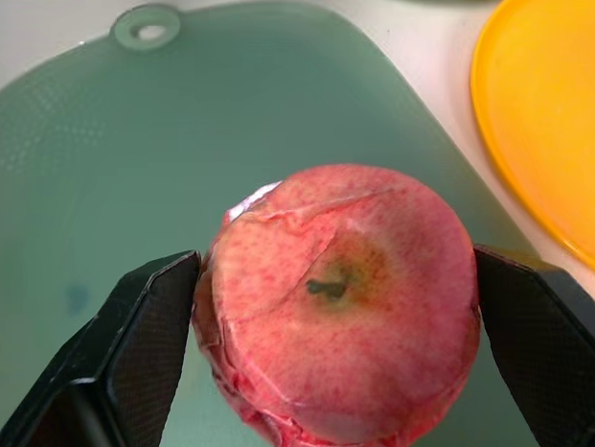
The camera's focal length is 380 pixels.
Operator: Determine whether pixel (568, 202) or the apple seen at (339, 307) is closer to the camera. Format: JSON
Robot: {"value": "apple seen at (339, 307)"}
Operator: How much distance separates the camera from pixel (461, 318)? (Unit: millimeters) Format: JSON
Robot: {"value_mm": 79}
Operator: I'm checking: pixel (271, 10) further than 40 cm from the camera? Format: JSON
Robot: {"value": false}
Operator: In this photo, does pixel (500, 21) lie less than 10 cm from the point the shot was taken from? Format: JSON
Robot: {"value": false}
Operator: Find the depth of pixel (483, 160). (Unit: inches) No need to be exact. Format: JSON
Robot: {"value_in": 7}
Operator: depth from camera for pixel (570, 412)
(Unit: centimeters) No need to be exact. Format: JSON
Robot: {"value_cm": 6}
